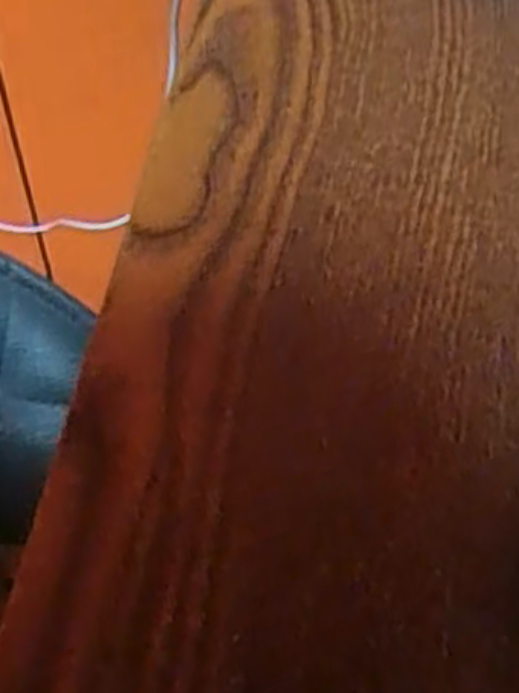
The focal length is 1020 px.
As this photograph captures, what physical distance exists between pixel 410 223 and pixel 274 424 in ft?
0.241

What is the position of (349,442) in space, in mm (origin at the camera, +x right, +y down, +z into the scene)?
(22, 24, 246)

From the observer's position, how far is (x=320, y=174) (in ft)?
0.963

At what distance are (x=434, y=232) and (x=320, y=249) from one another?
1.26 inches

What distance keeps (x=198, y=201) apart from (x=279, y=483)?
0.089m

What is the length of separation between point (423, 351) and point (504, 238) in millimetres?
44

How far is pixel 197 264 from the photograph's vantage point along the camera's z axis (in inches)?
10.83

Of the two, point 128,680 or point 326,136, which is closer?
point 128,680

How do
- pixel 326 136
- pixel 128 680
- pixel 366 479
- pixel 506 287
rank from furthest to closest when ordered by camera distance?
1. pixel 326 136
2. pixel 506 287
3. pixel 366 479
4. pixel 128 680

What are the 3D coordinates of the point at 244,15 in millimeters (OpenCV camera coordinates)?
(-5, -102, 330)

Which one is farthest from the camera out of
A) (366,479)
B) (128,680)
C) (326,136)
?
(326,136)

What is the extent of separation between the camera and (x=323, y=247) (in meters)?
0.280

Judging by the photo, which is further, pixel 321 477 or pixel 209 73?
pixel 209 73

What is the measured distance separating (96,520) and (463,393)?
9.6 cm

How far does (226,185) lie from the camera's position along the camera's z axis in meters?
0.290

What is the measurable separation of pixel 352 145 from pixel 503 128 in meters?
0.045

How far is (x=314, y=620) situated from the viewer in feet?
0.721

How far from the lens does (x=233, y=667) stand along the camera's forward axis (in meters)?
0.214

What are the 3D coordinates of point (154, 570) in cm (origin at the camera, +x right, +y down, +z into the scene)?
(-2.4, 5.0, 22.4)

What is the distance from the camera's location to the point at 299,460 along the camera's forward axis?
0.800 feet

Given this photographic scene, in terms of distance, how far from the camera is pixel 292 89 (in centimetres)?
31.0

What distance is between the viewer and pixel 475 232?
283mm

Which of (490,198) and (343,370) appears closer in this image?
(343,370)
